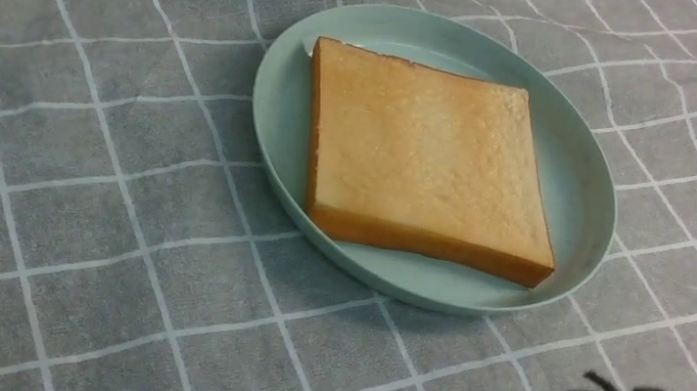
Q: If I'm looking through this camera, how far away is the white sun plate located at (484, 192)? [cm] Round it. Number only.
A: Not in this picture
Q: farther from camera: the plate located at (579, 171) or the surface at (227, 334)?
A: plate located at (579, 171)
